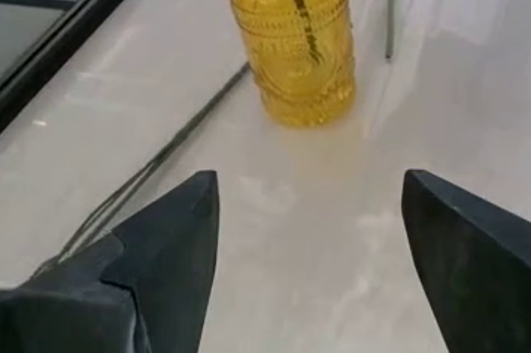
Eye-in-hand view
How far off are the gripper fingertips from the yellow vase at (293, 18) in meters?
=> I'd put it at 0.148 m.
